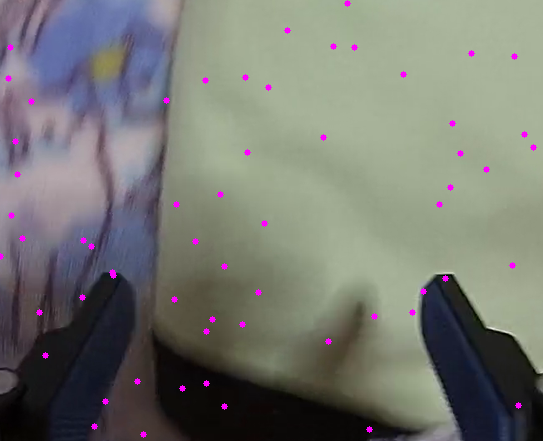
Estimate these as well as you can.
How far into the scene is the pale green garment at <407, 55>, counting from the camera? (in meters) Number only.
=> 0.171
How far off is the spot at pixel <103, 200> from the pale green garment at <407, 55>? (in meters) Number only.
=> 0.126
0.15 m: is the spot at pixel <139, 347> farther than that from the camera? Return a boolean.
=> true
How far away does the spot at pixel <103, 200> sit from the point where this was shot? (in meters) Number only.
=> 0.190
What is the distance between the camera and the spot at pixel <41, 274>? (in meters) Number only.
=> 0.184
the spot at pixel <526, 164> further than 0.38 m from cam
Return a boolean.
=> false
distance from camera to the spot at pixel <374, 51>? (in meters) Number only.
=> 0.168
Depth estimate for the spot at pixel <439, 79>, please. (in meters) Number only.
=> 0.175
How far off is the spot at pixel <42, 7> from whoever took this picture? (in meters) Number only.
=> 0.177
